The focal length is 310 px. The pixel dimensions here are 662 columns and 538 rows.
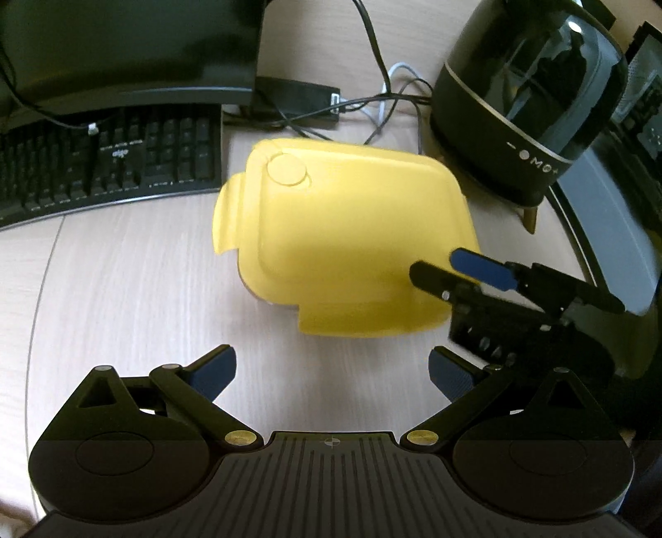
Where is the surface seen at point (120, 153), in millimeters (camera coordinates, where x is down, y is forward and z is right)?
(-130, 252, -225)

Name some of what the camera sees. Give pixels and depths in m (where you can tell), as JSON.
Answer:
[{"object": "black keyboard", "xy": [108, 162], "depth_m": 0.247}, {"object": "dark glass case", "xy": [531, 90]}, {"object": "yellow lidded container", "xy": [343, 244], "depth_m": 0.221}]

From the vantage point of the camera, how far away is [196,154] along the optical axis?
27.2 centimetres

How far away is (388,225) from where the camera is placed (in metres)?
0.24

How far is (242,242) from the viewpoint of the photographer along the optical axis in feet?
0.67

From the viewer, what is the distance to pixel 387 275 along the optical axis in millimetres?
218

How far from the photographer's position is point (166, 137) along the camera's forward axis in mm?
263

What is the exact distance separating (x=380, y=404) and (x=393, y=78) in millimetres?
416

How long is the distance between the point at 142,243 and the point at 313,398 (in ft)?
0.69

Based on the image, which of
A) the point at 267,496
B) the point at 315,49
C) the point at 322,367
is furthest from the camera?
the point at 315,49

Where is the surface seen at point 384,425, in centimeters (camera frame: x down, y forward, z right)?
(12.4, 23.6, 4.3)

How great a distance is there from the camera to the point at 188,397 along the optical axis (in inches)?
2.94

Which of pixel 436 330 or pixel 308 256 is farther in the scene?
pixel 436 330

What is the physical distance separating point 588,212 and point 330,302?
46.8cm

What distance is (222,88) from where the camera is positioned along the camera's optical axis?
0.747ft

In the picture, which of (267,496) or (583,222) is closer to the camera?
(267,496)

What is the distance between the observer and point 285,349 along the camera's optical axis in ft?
0.81

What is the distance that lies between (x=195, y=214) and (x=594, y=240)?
0.55 m
